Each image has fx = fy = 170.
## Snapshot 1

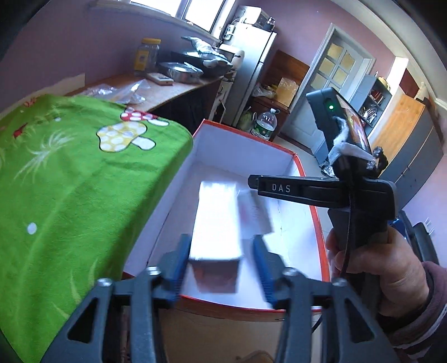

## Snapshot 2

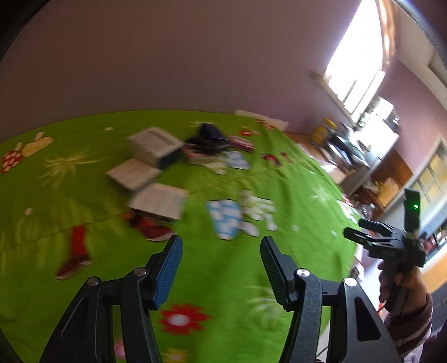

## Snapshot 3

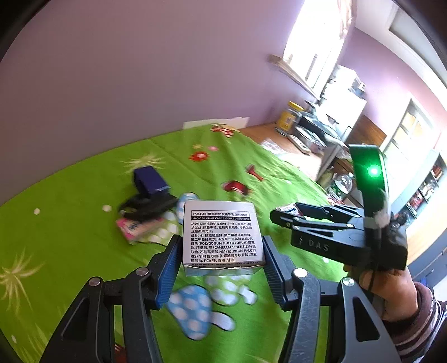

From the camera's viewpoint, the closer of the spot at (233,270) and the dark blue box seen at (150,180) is the spot at (233,270).
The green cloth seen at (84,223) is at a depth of fifteen centimetres.
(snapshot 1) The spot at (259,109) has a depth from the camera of one hundred eighty-two centimetres.
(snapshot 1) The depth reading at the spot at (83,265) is seven centimetres.
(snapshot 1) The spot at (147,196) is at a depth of thirteen centimetres.
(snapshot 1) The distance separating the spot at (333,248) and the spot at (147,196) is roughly seventeen centimetres.
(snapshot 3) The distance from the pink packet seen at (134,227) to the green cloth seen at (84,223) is seven centimetres.
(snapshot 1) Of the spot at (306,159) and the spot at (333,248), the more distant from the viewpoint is the spot at (306,159).
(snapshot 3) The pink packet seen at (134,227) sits sixteen centimetres from the camera.
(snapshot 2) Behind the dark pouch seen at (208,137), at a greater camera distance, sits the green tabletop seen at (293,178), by five centimetres.
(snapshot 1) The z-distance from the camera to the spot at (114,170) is thirteen centimetres.
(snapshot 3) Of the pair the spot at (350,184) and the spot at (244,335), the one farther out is the spot at (350,184).
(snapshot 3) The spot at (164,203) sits eighteen centimetres from the camera.
